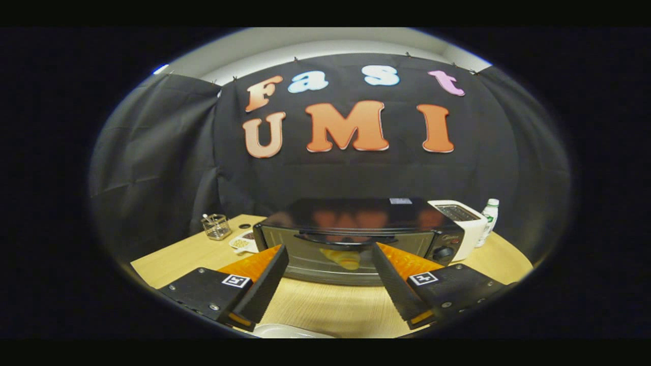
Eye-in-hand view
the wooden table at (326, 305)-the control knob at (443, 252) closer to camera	the control knob
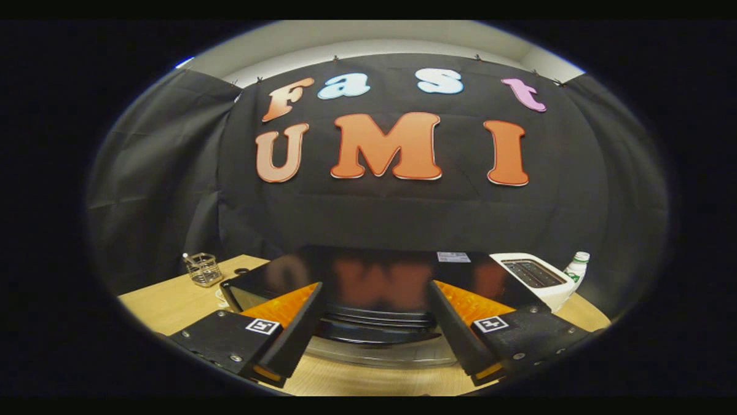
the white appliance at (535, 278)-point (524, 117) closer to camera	the white appliance at (535, 278)
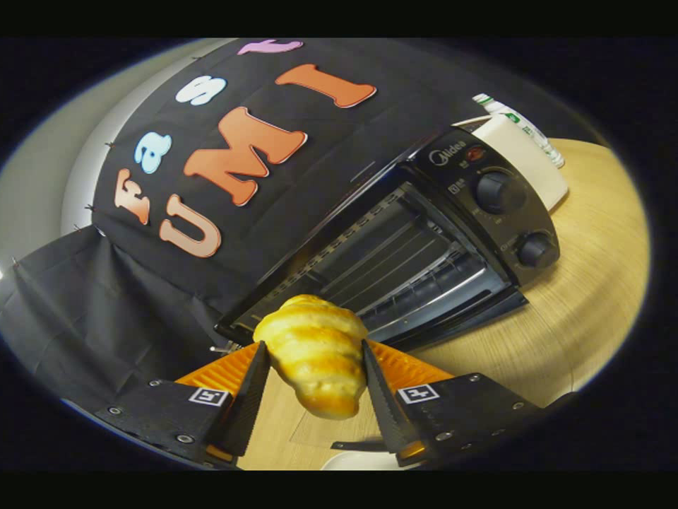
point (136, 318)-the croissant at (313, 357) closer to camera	the croissant at (313, 357)
